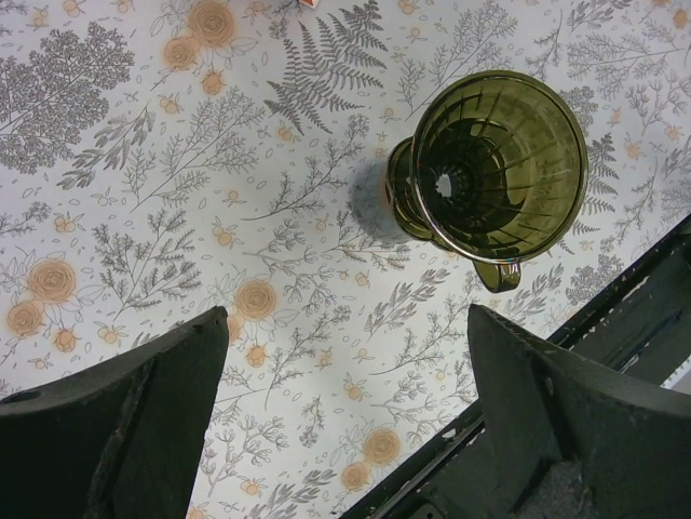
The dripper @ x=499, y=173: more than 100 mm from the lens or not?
yes
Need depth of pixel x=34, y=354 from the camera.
approximately 379 mm
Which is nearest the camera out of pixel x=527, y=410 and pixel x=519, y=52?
pixel x=527, y=410
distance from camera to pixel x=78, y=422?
approximately 67 mm
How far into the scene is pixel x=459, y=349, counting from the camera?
approximately 453 mm
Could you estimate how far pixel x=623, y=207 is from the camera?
approximately 483 mm
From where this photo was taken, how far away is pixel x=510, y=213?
approximately 279 mm
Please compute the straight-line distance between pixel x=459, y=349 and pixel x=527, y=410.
approximately 366 mm
